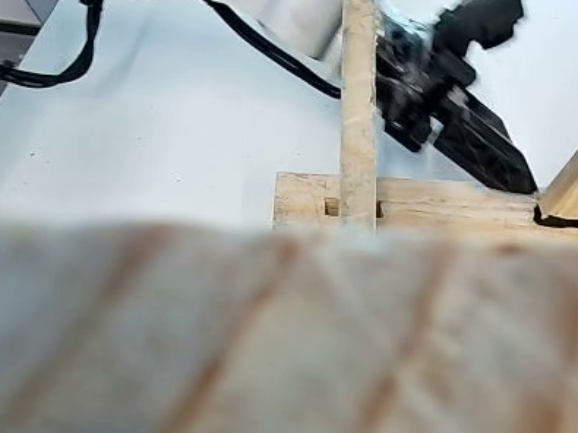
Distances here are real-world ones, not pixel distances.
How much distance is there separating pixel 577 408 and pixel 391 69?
228mm

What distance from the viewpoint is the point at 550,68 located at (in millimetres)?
347

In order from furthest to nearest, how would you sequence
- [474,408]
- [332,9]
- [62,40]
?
1. [62,40]
2. [332,9]
3. [474,408]

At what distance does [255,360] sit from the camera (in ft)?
0.241

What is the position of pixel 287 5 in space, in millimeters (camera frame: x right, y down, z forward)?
(1, -110, 256)

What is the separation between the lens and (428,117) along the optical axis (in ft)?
0.890

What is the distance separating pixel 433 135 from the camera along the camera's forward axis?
0.284 meters

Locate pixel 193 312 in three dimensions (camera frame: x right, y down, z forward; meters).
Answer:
(-0.017, 0.017, 0.081)

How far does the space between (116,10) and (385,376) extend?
406mm

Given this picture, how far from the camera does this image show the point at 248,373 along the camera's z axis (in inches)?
2.87

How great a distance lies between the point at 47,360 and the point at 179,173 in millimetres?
235

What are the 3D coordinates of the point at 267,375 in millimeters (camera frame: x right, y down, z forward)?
(-4, 27, 73)

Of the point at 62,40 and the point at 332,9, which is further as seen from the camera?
the point at 62,40

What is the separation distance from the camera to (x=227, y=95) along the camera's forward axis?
1.135 feet

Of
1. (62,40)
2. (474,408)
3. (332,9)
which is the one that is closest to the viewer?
(474,408)

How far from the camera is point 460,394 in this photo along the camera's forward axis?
0.070 meters

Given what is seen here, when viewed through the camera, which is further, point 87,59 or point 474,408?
point 87,59

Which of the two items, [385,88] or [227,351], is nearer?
[227,351]

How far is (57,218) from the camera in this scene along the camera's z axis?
295mm

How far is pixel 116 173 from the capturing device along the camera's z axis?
1.022 feet

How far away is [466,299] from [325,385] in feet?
0.104

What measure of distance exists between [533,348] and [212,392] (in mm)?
58
